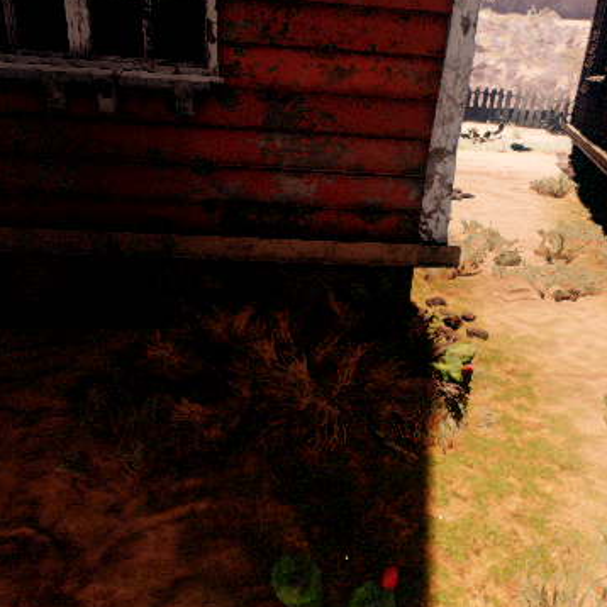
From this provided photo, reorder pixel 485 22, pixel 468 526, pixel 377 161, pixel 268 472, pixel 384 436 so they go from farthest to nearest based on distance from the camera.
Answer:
pixel 485 22
pixel 377 161
pixel 384 436
pixel 268 472
pixel 468 526

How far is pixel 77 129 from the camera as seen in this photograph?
2.95m

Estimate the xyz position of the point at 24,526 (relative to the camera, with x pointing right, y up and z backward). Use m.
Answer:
(-1.01, -0.80, -2.10)

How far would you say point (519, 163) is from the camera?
1013 centimetres

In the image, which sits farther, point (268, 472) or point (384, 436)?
point (384, 436)

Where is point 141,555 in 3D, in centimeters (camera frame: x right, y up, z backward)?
(-57, -89, -203)

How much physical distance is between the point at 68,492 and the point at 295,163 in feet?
6.35

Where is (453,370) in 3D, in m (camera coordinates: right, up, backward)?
(0.79, -0.34, -2.78)

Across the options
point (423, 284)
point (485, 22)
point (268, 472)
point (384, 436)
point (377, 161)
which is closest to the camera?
point (268, 472)

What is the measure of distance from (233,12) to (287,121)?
59 cm

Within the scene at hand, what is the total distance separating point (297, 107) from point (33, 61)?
52.9 inches

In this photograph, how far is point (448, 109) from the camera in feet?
9.49

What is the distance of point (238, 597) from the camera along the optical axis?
1876mm

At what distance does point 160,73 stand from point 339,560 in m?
2.38

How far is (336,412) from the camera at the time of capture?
7.57 ft

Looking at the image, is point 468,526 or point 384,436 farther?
point 384,436

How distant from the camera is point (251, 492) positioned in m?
2.32

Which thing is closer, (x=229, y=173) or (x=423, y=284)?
(x=229, y=173)

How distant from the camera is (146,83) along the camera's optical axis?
110 inches

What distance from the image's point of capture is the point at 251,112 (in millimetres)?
2916

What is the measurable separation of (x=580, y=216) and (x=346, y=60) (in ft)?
16.9

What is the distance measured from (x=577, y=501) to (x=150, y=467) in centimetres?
185

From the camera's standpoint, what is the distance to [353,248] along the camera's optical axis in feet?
10.4
